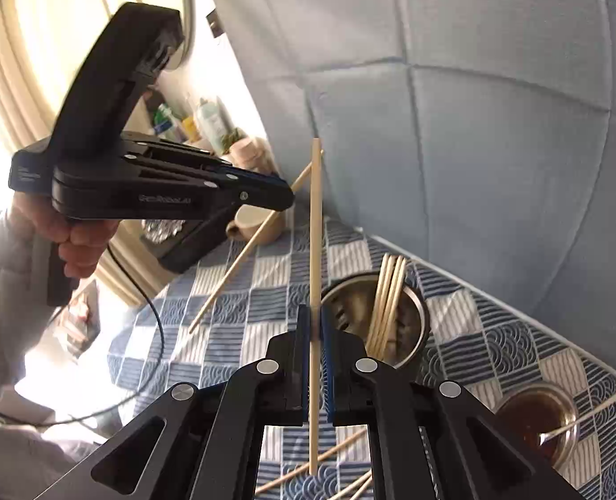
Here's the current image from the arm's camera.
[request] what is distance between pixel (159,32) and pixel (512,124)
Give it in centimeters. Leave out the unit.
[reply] 26.9
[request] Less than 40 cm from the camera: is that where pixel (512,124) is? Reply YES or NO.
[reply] YES
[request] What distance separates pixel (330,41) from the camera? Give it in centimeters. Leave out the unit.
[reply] 26.3
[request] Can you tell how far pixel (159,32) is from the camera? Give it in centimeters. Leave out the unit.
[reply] 7.6
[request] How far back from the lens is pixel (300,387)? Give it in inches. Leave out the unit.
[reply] 3.0
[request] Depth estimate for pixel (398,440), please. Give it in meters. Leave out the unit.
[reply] 0.050
